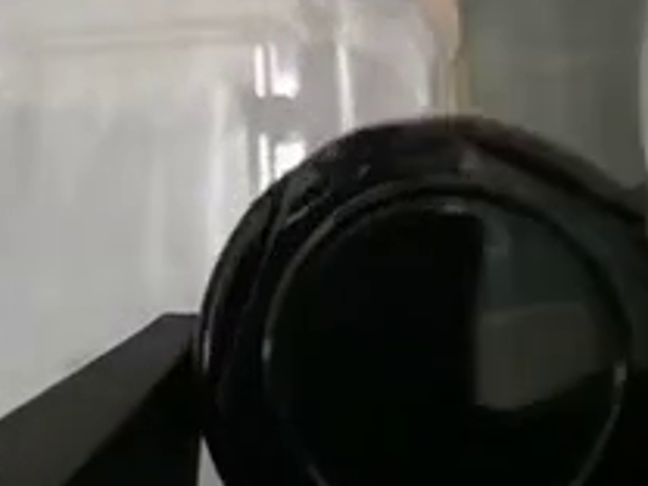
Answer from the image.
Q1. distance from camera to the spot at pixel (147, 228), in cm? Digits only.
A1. 20.0

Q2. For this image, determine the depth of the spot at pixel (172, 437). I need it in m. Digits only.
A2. 0.091

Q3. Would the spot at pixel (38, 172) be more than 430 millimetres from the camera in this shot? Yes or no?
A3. no

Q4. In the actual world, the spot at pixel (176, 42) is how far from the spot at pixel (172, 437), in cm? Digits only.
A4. 12.6

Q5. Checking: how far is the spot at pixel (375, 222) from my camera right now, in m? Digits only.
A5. 0.090

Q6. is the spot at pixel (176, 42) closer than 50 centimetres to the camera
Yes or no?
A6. yes

